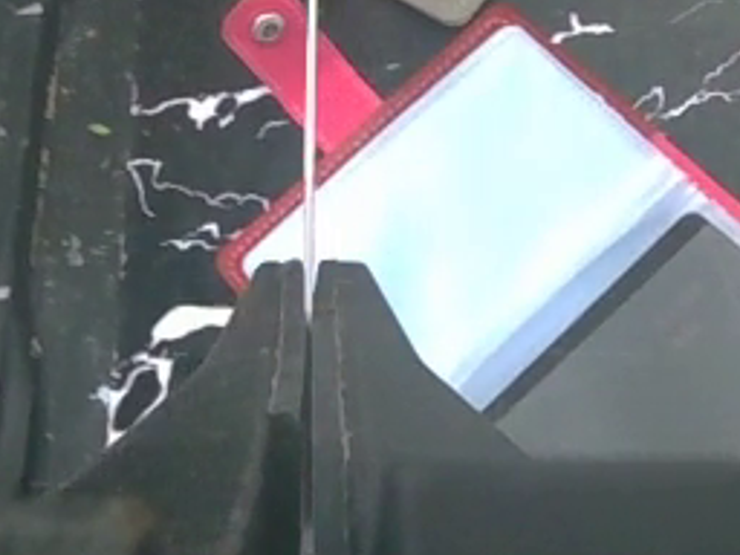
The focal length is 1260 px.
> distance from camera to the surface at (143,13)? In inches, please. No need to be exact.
~15 in
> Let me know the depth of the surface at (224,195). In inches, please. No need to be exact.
~14 in
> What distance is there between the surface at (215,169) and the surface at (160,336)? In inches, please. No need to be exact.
~2 in
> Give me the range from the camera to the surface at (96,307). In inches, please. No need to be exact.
~14 in
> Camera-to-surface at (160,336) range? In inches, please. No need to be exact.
~13 in
